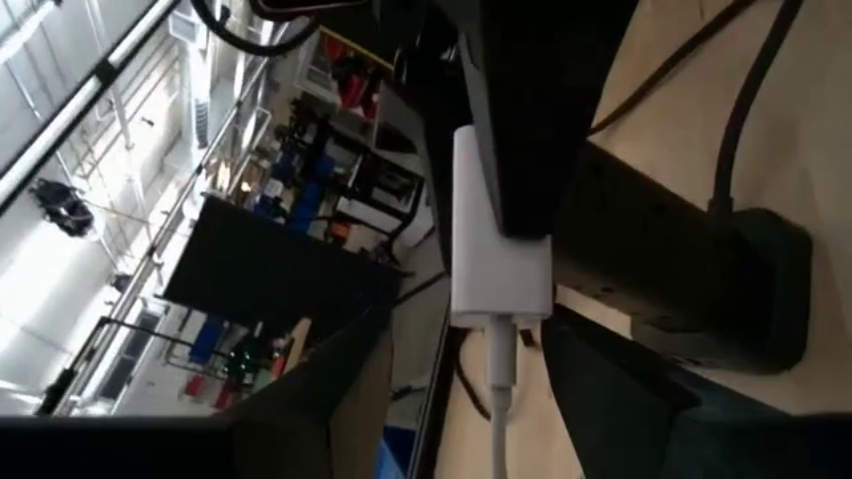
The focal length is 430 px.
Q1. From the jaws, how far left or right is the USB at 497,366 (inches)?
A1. 0.2 inches right.

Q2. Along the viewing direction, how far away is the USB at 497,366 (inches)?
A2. 3.8 inches.

